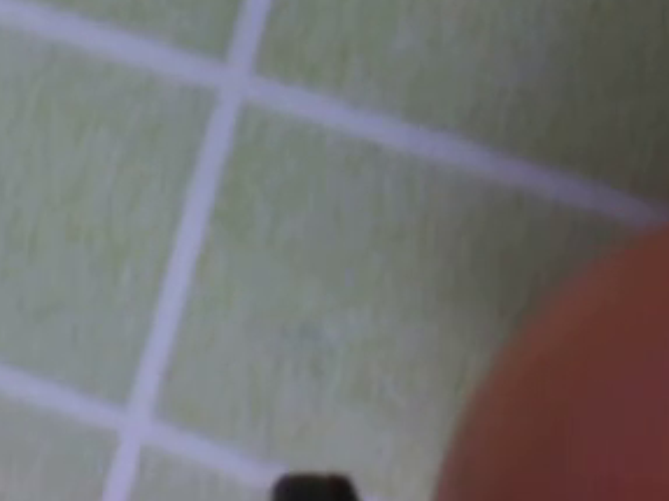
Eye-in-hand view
From the viewpoint of this photo, point (217, 413) is 16.7 cm away.
Point (19, 220) and point (369, 161) are 4.1 cm apart.
The straight-line distance between point (490, 178) and point (217, 413) is 4.2 cm.
Point (10, 150) lies at a distance from point (157, 94) of about 1.9 cm.
